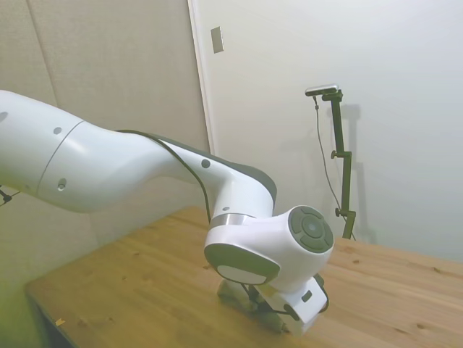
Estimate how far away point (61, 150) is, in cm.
31.1
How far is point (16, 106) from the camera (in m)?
0.305
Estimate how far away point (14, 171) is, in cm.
29.9
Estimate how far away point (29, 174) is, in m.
0.301
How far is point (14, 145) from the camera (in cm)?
29.2
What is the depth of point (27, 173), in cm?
30.1
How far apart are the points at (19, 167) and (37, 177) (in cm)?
1.9
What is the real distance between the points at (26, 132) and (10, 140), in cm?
1.6
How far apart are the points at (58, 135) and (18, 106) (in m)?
0.052
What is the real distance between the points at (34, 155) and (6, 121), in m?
0.044
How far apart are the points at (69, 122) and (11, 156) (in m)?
0.066
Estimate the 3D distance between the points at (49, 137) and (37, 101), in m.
0.059
